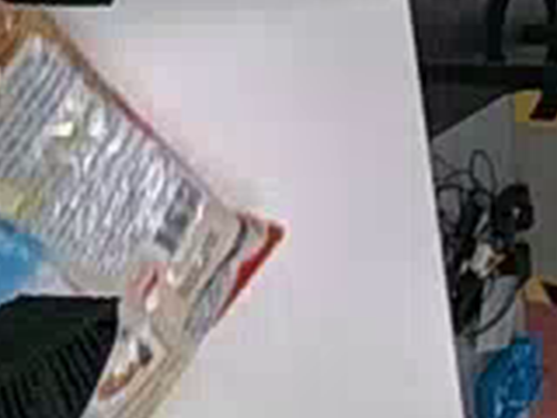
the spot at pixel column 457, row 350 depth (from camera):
222 centimetres
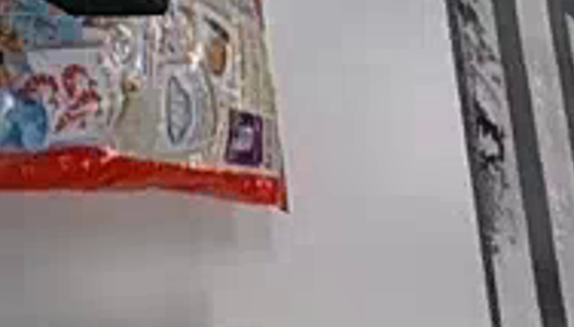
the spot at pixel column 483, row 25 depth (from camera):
284 centimetres
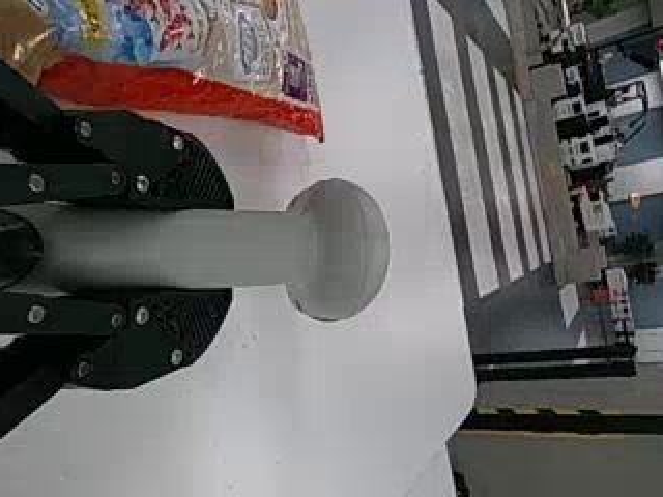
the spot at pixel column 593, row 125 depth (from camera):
835 centimetres
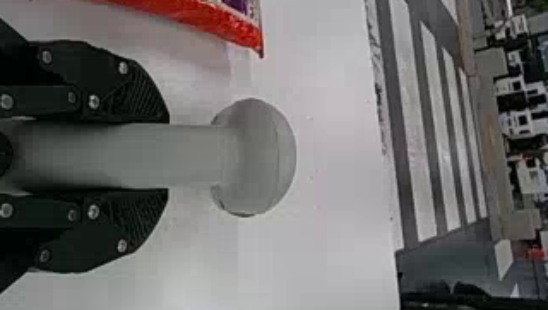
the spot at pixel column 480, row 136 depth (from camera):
588 centimetres
